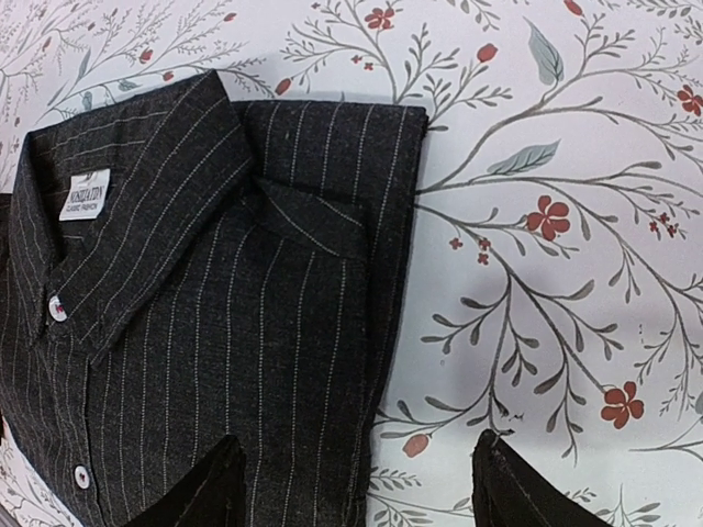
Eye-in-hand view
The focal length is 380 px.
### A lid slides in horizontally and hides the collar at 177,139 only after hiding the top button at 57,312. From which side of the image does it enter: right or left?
Left

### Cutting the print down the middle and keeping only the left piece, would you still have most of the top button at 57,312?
Yes

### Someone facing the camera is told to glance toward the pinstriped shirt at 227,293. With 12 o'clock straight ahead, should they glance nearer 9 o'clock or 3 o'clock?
3 o'clock

